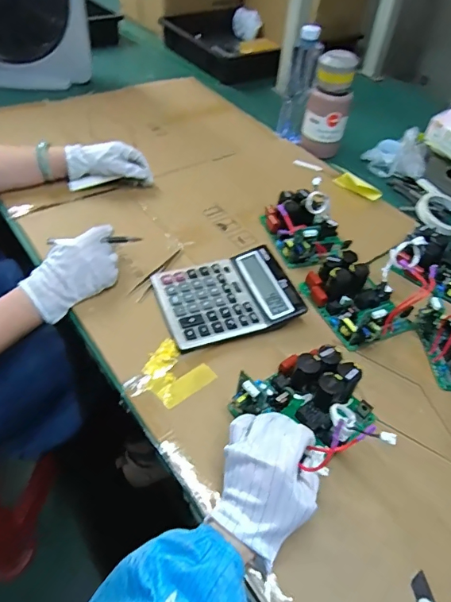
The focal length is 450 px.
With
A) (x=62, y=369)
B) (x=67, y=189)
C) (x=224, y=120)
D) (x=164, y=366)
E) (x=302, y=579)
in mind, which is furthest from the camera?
(x=224, y=120)

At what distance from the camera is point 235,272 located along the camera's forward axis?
68.2 centimetres

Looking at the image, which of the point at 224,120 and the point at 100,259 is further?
the point at 224,120

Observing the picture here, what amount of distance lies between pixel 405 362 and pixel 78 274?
0.46 m

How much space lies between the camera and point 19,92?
114.5cm

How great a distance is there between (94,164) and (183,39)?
29.60 inches

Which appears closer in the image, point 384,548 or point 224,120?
point 384,548

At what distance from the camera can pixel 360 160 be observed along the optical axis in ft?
3.37

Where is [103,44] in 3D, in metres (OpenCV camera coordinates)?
(-0.369, -0.775, 1.371)

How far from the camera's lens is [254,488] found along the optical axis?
0.42 m

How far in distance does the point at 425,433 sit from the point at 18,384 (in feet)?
1.85

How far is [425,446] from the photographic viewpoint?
0.54 metres

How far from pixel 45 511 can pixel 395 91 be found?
1.47m

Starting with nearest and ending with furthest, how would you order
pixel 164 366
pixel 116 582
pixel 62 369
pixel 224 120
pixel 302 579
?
pixel 116 582 → pixel 302 579 → pixel 164 366 → pixel 62 369 → pixel 224 120

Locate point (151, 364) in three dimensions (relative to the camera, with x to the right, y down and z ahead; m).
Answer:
(-0.094, 0.081, 0.576)

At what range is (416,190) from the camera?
3.069 ft

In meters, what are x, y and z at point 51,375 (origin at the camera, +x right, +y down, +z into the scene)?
(-0.267, 0.114, 0.695)

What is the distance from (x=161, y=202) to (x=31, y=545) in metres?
0.85

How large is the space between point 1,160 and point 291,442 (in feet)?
2.28

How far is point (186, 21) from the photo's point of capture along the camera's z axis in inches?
59.92

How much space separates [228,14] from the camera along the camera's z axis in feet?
5.11

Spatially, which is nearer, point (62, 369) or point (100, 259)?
point (100, 259)

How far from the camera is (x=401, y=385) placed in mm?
594
